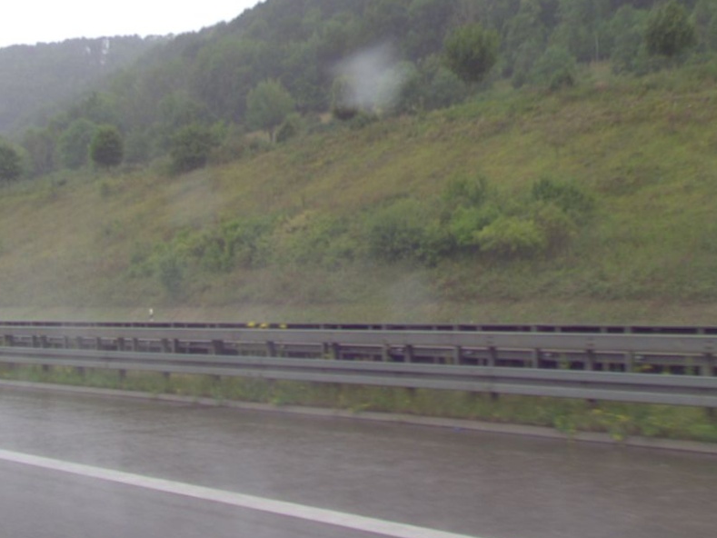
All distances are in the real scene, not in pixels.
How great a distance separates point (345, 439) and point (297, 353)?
3.43 metres

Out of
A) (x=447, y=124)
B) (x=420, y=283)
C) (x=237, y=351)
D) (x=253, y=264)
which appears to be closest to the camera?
(x=237, y=351)

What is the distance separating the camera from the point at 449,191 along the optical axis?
53503 millimetres

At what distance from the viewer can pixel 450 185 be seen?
156 ft

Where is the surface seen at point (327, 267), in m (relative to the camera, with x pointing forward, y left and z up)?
(46.38, 1.61, 0.07)

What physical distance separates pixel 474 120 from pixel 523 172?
14161mm

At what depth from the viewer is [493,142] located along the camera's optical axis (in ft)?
200

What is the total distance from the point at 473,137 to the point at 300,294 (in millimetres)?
22618

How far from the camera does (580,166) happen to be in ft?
165

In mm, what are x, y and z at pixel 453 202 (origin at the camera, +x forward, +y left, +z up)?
(46056, -4725, 3253)

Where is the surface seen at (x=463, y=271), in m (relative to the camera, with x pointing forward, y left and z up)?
(40.88, -4.68, -0.12)

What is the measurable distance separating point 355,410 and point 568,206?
3145 centimetres

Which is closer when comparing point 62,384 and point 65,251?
point 62,384

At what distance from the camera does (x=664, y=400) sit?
32.0 feet

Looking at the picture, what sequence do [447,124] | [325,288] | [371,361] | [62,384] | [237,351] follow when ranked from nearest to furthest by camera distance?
[371,361] → [237,351] → [62,384] → [325,288] → [447,124]

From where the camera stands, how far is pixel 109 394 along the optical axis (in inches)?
630

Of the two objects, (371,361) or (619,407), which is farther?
(371,361)

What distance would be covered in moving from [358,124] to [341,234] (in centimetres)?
3092

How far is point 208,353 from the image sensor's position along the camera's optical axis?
679 inches

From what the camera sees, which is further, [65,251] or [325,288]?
[65,251]

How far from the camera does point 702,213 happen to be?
3900 cm

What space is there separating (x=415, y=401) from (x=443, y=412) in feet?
1.49

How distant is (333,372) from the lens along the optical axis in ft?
41.9
